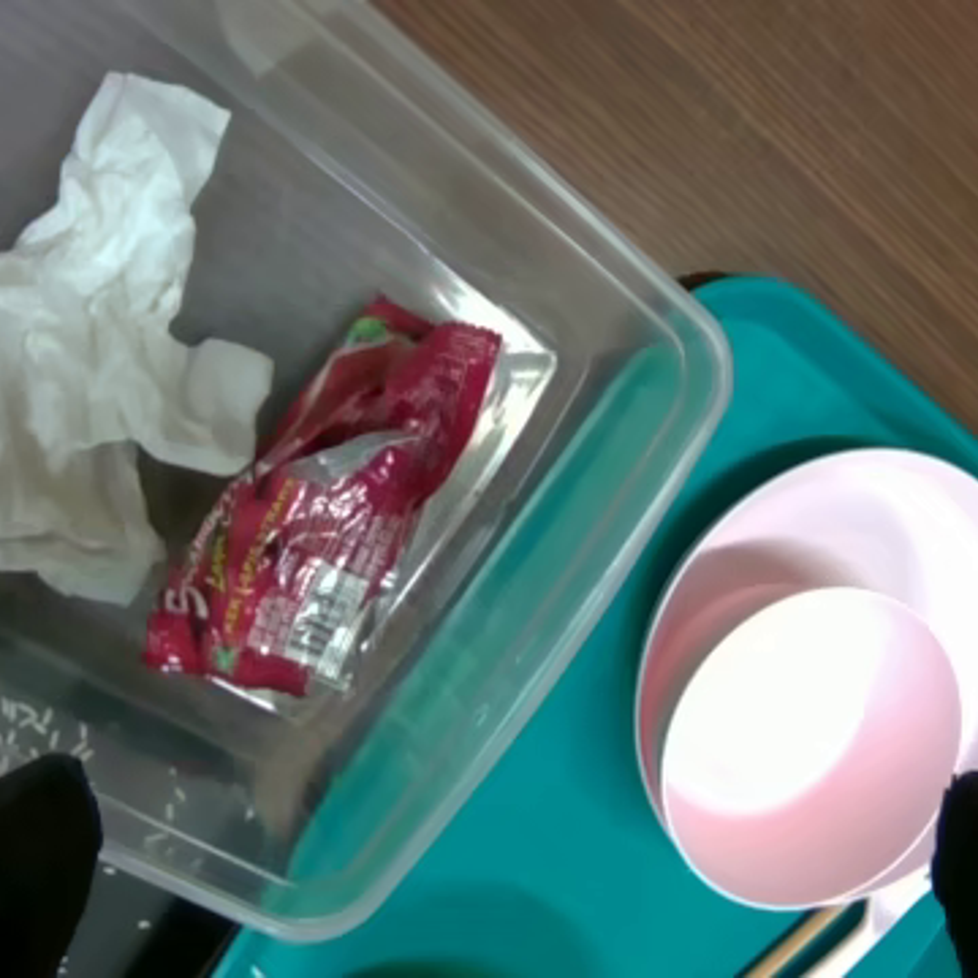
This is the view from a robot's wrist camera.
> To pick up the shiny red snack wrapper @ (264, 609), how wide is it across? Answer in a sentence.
It measures about 51 millimeters.
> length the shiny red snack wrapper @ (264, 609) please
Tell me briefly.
Somewhere around 126 millimeters.
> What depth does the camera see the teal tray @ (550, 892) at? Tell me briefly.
Depth: 345 millimeters.
